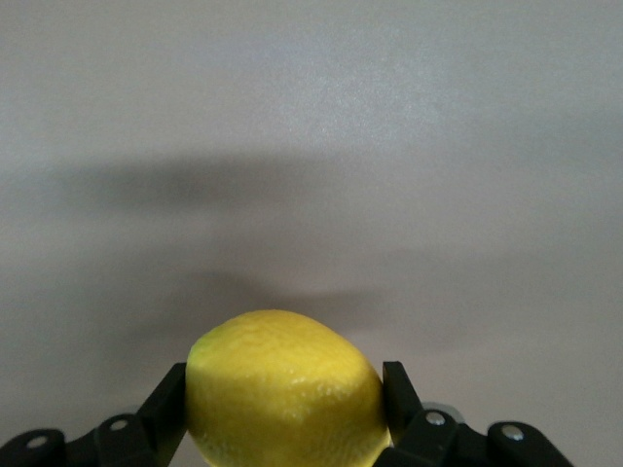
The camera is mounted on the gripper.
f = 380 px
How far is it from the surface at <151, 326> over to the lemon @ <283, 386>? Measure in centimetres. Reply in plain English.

It's about 13.7 cm.

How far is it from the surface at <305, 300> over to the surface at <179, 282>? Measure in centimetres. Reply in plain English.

It's about 7.4 cm.

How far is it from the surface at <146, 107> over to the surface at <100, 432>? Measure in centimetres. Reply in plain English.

It's about 15.5 cm.

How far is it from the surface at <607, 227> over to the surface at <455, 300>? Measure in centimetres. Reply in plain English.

It's about 10.0 cm.

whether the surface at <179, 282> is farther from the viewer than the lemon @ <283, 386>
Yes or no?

Yes

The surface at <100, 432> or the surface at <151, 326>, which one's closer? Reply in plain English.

It's the surface at <100, 432>.

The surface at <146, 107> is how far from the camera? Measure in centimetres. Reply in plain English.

I'd say 19.6 cm.

